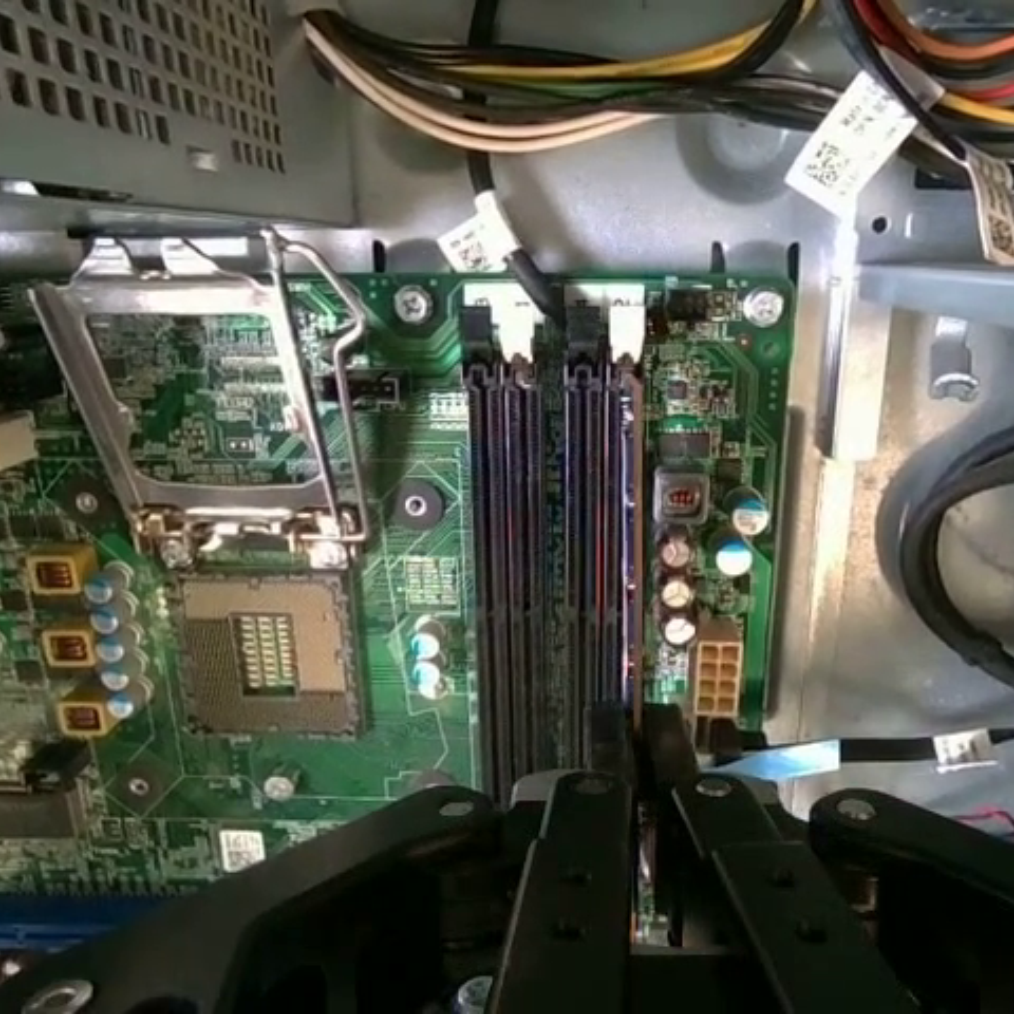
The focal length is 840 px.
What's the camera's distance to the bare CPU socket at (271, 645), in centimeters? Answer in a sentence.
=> The bare CPU socket at (271, 645) appears at a camera distance of 19.5 cm.
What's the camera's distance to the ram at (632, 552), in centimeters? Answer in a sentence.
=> The ram at (632, 552) appears at a camera distance of 17.7 cm.
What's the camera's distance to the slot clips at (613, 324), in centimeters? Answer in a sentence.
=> The slot clips at (613, 324) appears at a camera distance of 15.4 cm.
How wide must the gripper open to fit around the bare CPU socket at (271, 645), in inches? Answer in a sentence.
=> The bare CPU socket at (271, 645) has a width of 1.6 in.
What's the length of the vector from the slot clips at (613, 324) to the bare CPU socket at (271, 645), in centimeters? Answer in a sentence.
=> A string stretched from the slot clips at (613, 324) to the bare CPU socket at (271, 645) would measure 11.0 cm.
